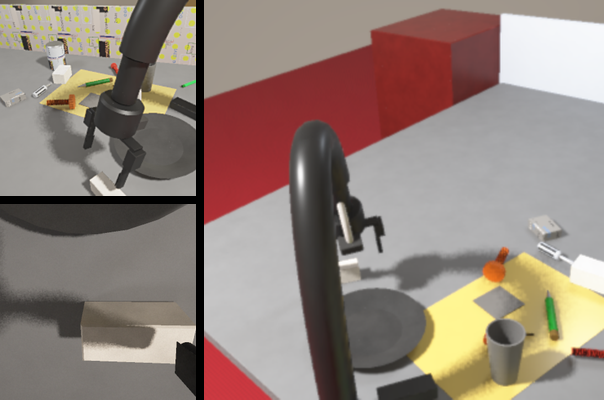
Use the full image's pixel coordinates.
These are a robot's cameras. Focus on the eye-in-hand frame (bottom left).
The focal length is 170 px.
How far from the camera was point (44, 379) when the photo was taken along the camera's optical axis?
7.91 inches

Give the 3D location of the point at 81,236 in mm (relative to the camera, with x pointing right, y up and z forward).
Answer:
(-14, 51, 129)

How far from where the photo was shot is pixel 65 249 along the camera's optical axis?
0.439 feet

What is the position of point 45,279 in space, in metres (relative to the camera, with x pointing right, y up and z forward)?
(-0.047, 0.020, 0.146)

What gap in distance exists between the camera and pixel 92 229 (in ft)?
0.348

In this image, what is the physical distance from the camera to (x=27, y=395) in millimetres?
214

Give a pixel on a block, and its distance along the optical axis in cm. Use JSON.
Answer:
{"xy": [134, 331], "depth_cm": 12.2}

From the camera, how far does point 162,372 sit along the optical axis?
0.191 metres

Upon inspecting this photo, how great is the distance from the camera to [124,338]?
0.125 meters

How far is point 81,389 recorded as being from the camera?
0.206m

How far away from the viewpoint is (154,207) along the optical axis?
10.2 cm
